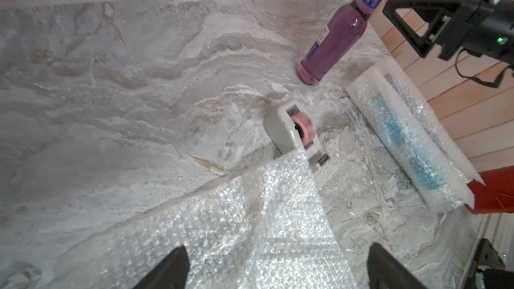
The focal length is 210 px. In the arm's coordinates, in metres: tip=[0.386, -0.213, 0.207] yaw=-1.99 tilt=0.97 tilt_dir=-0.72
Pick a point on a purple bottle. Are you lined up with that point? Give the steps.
Purple bottle: pixel (344, 30)
Going straight down, the gripper lands at: (217, 245)
Gap right in the picture ≈ 0.137 m
Gap up in the picture ≈ 0.272 m
Picture right, in the arm's axes = (cos(yaw), sin(yaw)) = (cos(-1.99), sin(-1.99)) = (-0.407, -0.913)
Picture up, in the arm's axes = (-sin(yaw), cos(yaw)) = (0.913, -0.407)
Move = gap right · picture right + gap up · picture up = 0.137 · (-0.407, -0.913) + 0.272 · (0.913, -0.407) = (0.193, -0.236) m
Target = tip + move = (0.386, -0.213) + (0.193, -0.236) = (0.579, -0.449) m
Length of the move = √(0.193² + (-0.236)²) = 0.305 m
Lined up (within 0.02 m)? 0.305 ≥ 0.02, so no
